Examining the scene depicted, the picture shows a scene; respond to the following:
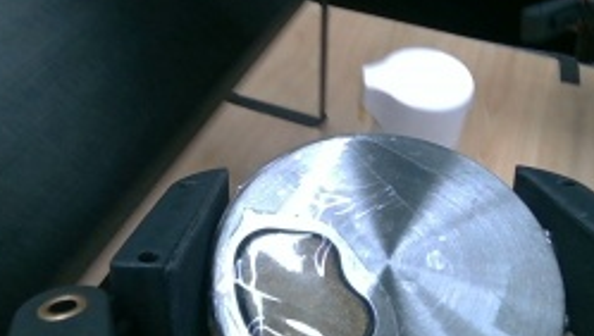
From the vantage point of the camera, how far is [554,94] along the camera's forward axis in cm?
63.9

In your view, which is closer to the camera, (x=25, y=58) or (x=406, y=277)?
(x=406, y=277)

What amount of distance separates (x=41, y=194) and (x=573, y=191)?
26.1cm

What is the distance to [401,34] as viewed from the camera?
72.4 centimetres

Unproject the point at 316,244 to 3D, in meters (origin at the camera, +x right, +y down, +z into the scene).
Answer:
(0.003, 0.013, 0.086)

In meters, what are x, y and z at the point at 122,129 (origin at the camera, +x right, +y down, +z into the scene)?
(-0.102, -0.022, 0.309)

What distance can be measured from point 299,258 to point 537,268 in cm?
3.9

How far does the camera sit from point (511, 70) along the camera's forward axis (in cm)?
67.1

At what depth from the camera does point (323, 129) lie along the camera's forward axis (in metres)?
0.58

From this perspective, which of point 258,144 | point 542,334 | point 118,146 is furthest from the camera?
point 258,144

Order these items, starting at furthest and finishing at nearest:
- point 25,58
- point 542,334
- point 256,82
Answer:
1. point 256,82
2. point 25,58
3. point 542,334

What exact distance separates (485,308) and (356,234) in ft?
0.08

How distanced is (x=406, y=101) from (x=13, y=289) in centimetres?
31.0

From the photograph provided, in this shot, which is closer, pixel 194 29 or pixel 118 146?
pixel 118 146

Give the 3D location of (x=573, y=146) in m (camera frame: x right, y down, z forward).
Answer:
(0.314, -0.024, 0.574)

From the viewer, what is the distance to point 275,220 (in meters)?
0.09

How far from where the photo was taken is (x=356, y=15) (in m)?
0.75

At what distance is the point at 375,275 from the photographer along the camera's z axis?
0.08 m

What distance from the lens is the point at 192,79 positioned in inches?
13.56

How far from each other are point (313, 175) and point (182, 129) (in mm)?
230

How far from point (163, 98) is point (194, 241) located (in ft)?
0.85

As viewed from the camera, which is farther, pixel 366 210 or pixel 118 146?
pixel 118 146

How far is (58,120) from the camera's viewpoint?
1.032 feet
